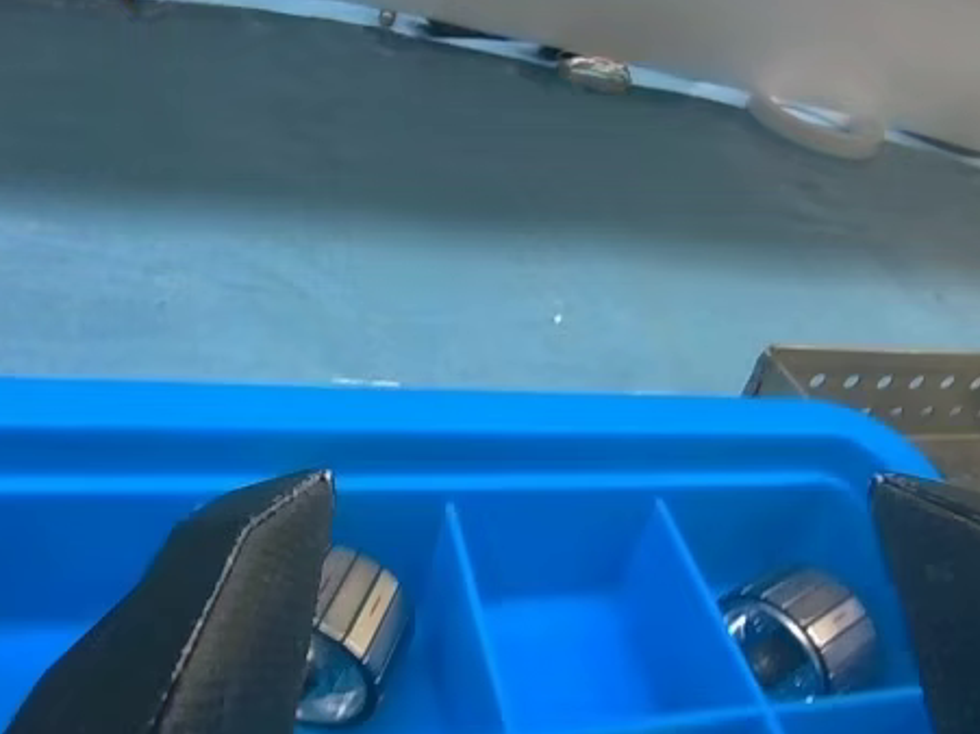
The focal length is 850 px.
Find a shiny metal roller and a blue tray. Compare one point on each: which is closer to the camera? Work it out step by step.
Shiny metal roller: pixel (363, 613), depth ≈ 16.5 cm
Blue tray: pixel (561, 537), depth ≈ 19.7 cm
Depths: 16.5 < 19.7
Closer to the camera: shiny metal roller
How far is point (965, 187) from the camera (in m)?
0.58
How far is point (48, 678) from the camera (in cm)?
6.4
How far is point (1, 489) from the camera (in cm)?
15.2
